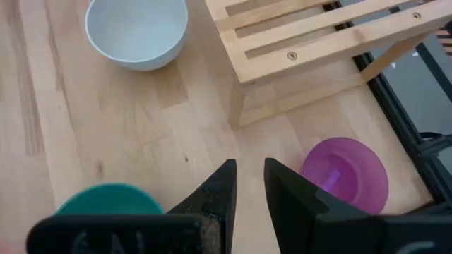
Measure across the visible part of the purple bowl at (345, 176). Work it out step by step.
Physical size ≈ 12.7 cm
Edges: (311, 151), (388, 189)
Apparent size = √((388 - 311)² + (189 - 151)²) = 86 px
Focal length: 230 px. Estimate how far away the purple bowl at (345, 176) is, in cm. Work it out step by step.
Distance from the camera = focal length × physical size / apparent size = 230 × 12.7 / 86 = 34.0 cm
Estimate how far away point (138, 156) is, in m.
0.350
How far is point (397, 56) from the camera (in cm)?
31.0
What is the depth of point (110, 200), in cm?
31.6
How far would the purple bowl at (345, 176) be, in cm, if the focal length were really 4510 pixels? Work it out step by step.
Distance from the camera = focal length × physical size / apparent size = 4510 × 12.7 / 86 = 666.0 cm
